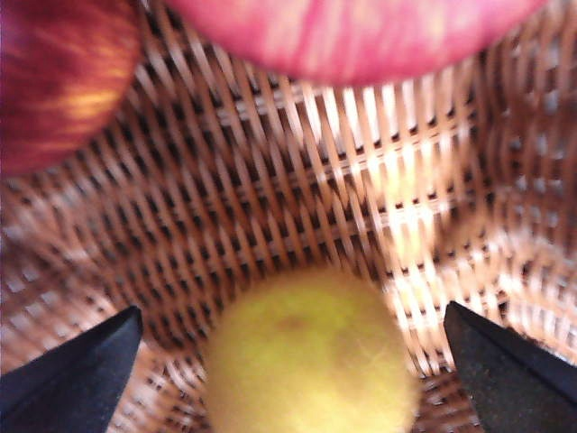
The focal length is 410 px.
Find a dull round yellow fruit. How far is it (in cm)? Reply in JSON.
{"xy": [311, 362], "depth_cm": 9.4}
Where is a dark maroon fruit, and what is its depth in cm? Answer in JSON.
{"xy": [54, 76], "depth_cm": 6.8}
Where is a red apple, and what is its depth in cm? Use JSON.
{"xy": [361, 31], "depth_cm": 4.8}
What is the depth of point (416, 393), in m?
0.158
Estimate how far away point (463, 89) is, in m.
0.111
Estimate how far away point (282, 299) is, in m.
0.101
